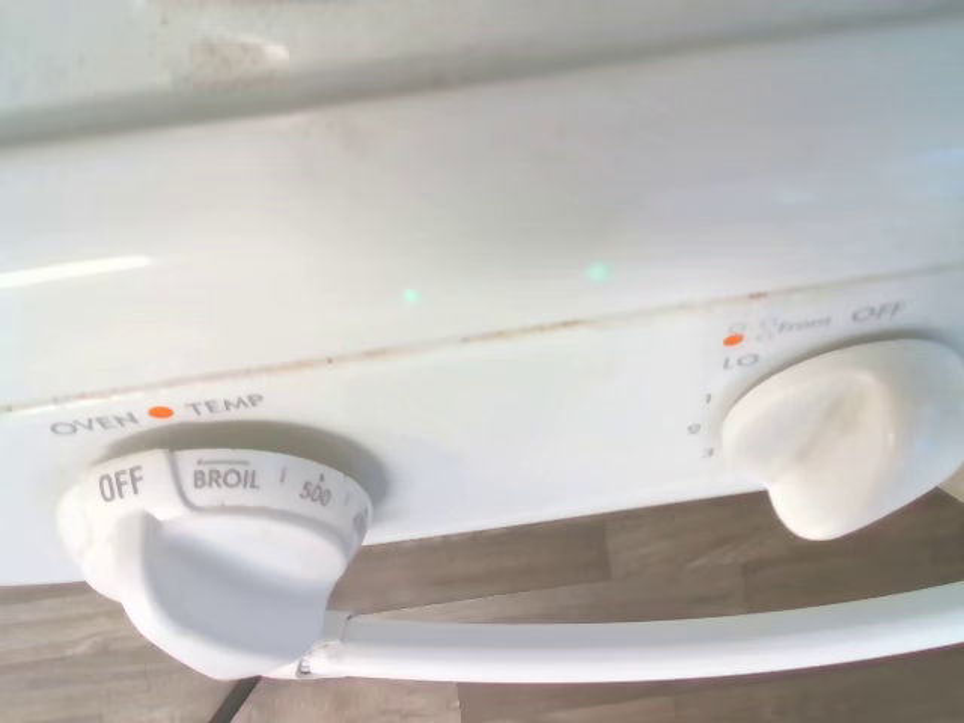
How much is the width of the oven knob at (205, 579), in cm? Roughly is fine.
4cm
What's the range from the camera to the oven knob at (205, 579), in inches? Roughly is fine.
7in
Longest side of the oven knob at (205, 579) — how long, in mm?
55mm
